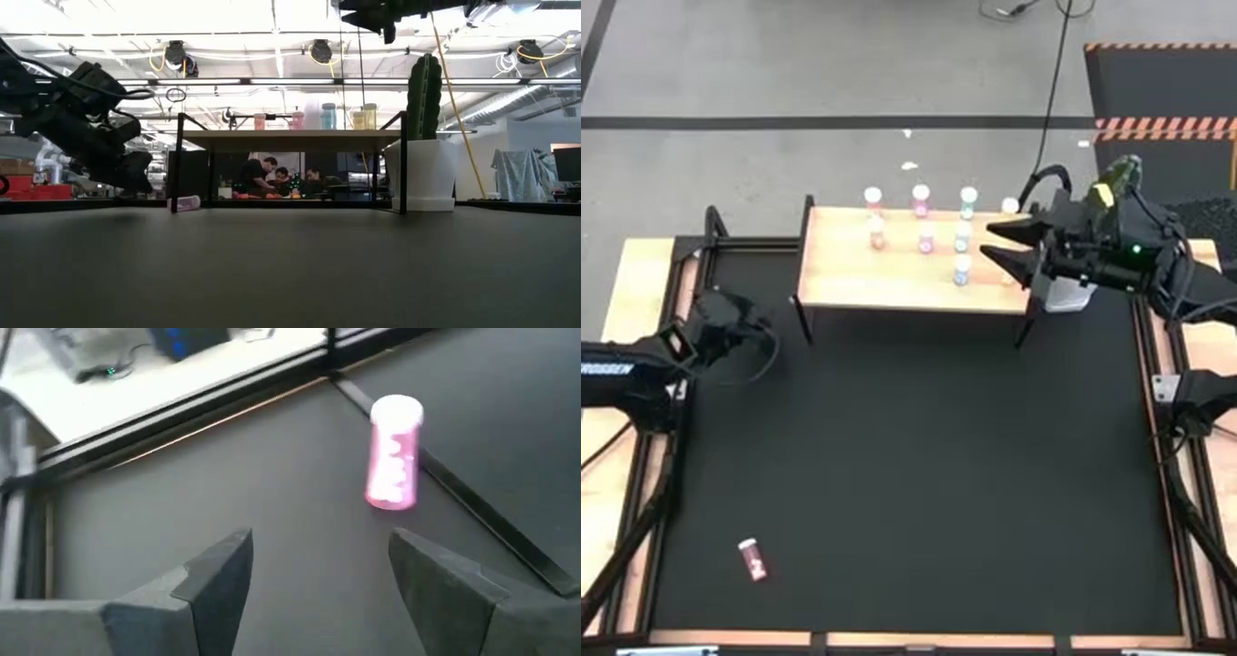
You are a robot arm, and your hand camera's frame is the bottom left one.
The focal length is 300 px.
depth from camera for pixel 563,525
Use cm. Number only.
13.9
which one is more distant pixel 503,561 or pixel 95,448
pixel 95,448
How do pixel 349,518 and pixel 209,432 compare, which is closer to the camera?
pixel 349,518
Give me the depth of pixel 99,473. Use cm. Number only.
20.2
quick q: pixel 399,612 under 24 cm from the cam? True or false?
true
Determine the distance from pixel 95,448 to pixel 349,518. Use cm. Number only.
17.2
